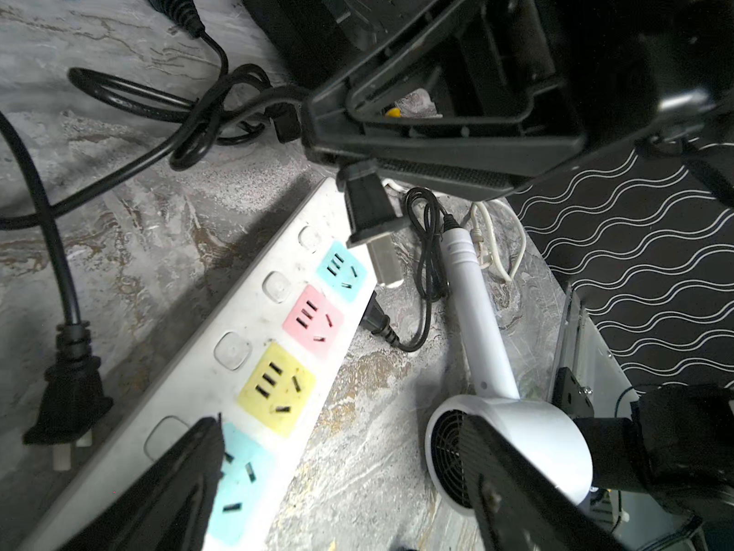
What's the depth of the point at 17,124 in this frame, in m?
0.140
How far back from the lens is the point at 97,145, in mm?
162
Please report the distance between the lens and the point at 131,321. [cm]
15.0
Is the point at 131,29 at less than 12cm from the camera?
No.
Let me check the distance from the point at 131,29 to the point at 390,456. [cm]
33.6
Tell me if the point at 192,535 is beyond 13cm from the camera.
No.
